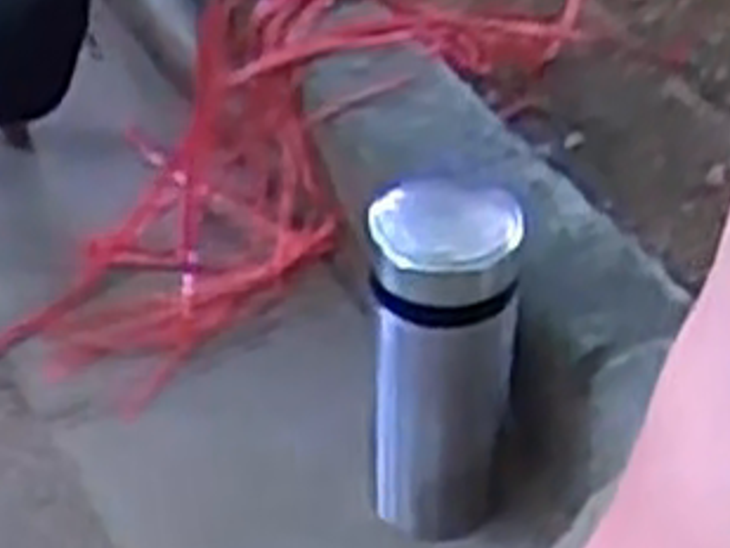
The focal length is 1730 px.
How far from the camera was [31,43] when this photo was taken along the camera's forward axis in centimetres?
123.3

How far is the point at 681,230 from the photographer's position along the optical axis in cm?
119.4

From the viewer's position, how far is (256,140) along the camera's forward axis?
125.7cm

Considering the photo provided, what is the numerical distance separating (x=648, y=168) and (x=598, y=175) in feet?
0.114

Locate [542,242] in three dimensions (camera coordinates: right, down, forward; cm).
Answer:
(10.8, -1.9, 107.5)

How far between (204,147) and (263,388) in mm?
214

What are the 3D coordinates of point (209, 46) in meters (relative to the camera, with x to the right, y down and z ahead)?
(-0.113, -0.164, 1.255)

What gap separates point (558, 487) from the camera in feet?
3.477

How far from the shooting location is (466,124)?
114.4cm

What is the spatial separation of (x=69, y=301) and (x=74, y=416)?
97mm

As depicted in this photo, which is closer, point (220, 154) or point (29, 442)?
point (29, 442)

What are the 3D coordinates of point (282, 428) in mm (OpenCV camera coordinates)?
(-54, 102, 1132)

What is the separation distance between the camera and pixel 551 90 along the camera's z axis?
4.238ft

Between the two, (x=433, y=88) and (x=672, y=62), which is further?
(x=672, y=62)

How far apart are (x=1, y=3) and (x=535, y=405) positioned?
0.481 metres

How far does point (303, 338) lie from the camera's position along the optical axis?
3.870 feet

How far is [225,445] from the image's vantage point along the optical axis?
3.702 feet

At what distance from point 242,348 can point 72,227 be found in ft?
0.746

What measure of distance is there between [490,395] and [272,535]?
179 millimetres

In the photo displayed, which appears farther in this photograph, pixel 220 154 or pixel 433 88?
pixel 220 154

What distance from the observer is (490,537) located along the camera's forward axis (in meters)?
1.060
